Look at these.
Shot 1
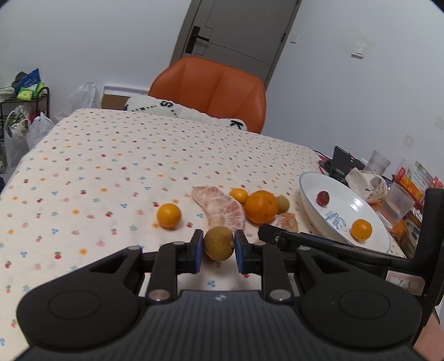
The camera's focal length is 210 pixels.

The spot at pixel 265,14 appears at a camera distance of one hundred twenty-seven centimetres.
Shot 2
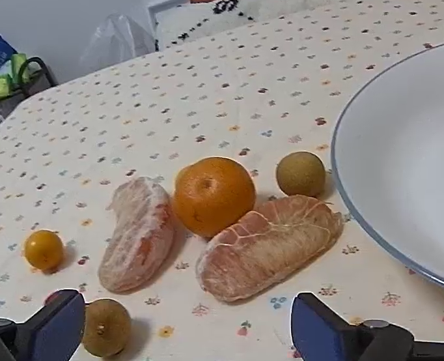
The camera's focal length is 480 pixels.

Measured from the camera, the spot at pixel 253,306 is twenty-two centimetres away.
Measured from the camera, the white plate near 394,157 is twenty-four centimetres away.
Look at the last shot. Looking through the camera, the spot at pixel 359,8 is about forty-seven centimetres away.
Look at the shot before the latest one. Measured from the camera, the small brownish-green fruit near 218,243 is fourteen centimetres away.
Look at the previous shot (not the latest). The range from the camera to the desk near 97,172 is twenty-three centimetres.
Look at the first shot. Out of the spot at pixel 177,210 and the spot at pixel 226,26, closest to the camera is the spot at pixel 177,210.
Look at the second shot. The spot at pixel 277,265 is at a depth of twenty-two centimetres.
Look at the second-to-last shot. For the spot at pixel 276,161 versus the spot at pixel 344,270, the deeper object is the spot at pixel 276,161.
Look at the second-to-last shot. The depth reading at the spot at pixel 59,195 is eighteen centimetres.
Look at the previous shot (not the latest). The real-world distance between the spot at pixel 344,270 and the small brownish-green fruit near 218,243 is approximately nine centimetres.
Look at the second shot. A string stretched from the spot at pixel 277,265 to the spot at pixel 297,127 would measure thirteen centimetres.
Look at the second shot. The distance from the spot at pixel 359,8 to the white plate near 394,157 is twenty-nine centimetres.
